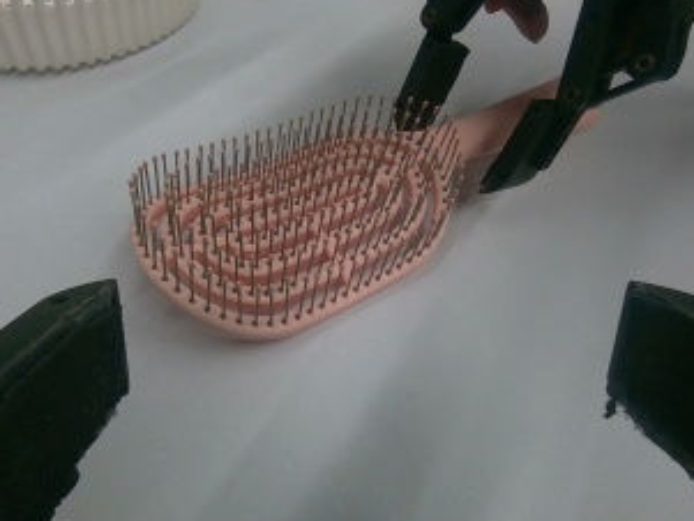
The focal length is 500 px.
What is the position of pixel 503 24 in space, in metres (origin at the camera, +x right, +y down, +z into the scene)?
(0.105, -0.159, 0.341)

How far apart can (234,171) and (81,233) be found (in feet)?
0.202

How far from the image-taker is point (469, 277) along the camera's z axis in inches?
7.62

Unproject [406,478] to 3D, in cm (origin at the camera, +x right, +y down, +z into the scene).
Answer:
(1.7, 6.2, 14.1)

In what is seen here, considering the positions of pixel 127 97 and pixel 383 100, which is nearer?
pixel 127 97

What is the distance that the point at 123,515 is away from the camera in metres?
0.122

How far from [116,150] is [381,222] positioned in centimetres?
11.2

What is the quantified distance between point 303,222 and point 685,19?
0.133 m

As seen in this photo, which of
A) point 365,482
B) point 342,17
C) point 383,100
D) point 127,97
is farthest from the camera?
point 342,17

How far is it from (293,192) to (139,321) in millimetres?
72

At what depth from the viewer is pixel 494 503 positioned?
142 millimetres

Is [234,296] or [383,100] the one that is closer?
[234,296]

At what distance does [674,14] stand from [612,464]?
0.136 metres

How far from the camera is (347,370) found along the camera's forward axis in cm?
15.9

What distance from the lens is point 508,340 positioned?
0.179 meters

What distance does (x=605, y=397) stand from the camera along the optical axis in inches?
6.75

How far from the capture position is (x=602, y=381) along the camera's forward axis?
0.576ft

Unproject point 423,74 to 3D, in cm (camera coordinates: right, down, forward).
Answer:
(3.1, -7.7, 20.9)

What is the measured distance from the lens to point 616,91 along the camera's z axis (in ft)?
0.564

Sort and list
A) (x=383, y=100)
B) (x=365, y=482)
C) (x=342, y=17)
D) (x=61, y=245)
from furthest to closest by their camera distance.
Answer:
(x=342, y=17) > (x=383, y=100) > (x=61, y=245) > (x=365, y=482)

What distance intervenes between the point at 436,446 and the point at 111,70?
21.6cm

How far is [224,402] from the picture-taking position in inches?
5.69

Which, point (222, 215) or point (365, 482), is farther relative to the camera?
point (222, 215)
